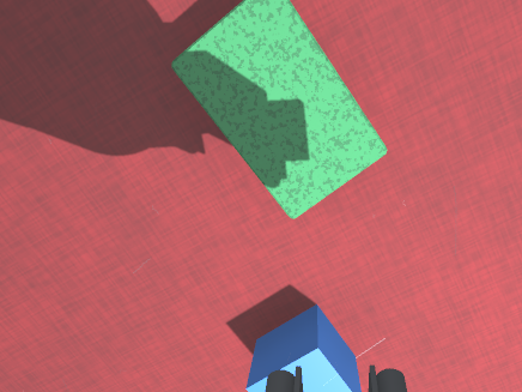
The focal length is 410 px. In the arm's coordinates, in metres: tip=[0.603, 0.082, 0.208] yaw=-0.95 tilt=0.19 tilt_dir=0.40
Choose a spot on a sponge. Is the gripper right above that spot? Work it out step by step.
Sponge: at (279, 100)
Going straight down, the gripper lands at: (322, 229)
Offset right in the picture ≈ -0.019 m
Offset up in the picture ≈ 0.077 m
Picture right, in the arm's axes = (cos(yaw), sin(yaw)) = (cos(-0.95), sin(-0.95)) = (0.582, -0.813)
Picture up, in the arm's axes = (-sin(yaw), cos(yaw)) = (0.813, 0.582)
Move = offset right * picture right + offset up * picture up = -0.019 * (0.582, -0.813) + 0.077 * (0.813, 0.582) = (0.052, 0.060) m
Target = tip + move = (0.603, 0.082) + (0.052, 0.060) = (0.655, 0.142) m
Length of the move = sqrt(0.052^2 + 0.060^2) = 0.079 m
Lined up (within 0.02 m)? 0.079 >= 0.02, so no
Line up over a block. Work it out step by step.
Block: at (319, 365)
Going straight down, the gripper lands at: (322, 229)
Offset right in the picture ≈ -0.005 m
Offset up in the picture ≈ -0.063 m
Picture right, in the arm's axes = (cos(yaw), sin(yaw)) = (cos(-0.95), sin(-0.95)) = (0.582, -0.813)
Picture up, in the arm's axes = (-sin(yaw), cos(yaw)) = (0.813, 0.582)
Move = offset right * picture right + offset up * picture up = -0.005 * (0.582, -0.813) + (-0.063) * (0.813, 0.582) = (-0.054, -0.033) m
Target = tip + move = (0.603, 0.082) + (-0.054, -0.033) = (0.549, 0.049) m
Length of the move = sqrt((-0.054)^2 + (-0.033)^2) = 0.063 m
Lined up to begin with (within 0.02 m)? 0.063 >= 0.02, so no
